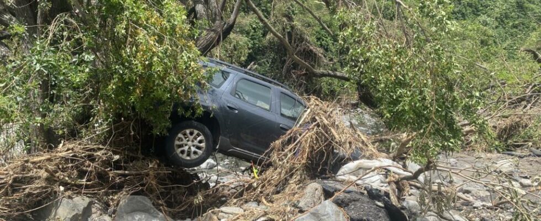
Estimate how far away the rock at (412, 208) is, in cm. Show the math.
Edge pixels: (402, 205), (419, 205)
Physical size ≈ 26.8 cm
Size in the image = 419 - 402 = 17 px
Focal length ≈ 600 px
Distance = focal length · physical size / size in the image = 600 · 26.8 / 17 = 945.9 cm
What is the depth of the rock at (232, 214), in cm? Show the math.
Edge pixels: (218, 213), (243, 213)
Physical size ≈ 35.7 cm
Size in the image = 243 - 218 = 25 px
Distance = focal length · physical size / size in the image = 600 · 35.7 / 25 = 856.8 cm
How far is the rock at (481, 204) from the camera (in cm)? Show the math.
Edge pixels: (472, 204), (491, 206)
Physical size ≈ 35.0 cm
Size in the image = √((491 - 472)² + (206 - 204)²) = 19 px
Distance = focal length · physical size / size in the image = 600 · 35.0 / 19 = 1105.3 cm
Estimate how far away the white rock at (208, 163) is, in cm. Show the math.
Edge pixels: (202, 169), (213, 159)
Physical size ≈ 28.8 cm
Size in the image = √((213 - 202)² + (169 - 159)²) = 15 px
Distance = focal length · physical size / size in the image = 600 · 28.8 / 15 = 1152.0 cm
